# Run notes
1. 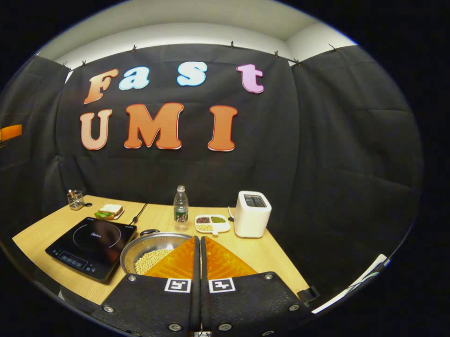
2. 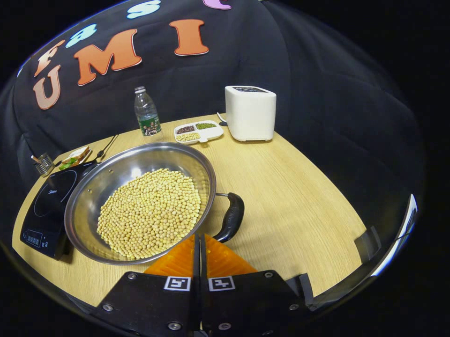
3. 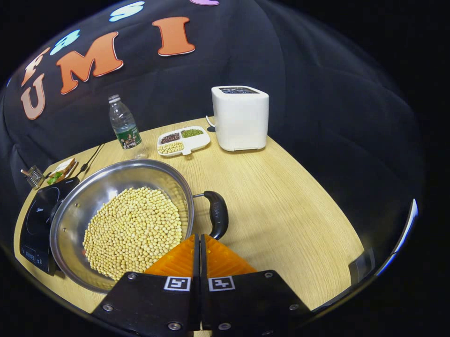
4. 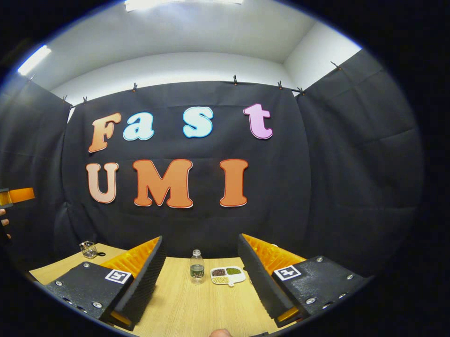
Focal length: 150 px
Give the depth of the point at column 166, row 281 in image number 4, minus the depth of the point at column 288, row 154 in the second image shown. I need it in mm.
75 mm

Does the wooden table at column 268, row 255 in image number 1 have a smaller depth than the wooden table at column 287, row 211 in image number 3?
no

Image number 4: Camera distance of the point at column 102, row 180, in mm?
723 mm

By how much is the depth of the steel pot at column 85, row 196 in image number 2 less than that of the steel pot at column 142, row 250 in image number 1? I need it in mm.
156 mm

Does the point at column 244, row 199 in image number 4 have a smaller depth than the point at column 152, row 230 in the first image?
no

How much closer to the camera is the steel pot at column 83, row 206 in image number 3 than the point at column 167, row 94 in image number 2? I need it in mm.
414 mm

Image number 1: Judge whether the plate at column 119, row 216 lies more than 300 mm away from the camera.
yes

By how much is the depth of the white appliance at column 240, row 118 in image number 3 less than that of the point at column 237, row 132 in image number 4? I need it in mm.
606 mm

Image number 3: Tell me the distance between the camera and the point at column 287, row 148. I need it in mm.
832 mm

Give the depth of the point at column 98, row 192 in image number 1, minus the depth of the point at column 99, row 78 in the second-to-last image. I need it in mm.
380 mm

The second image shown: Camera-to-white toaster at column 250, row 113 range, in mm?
368 mm

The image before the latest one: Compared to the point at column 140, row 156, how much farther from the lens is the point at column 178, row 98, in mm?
223 mm

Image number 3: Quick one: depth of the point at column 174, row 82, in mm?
542 mm

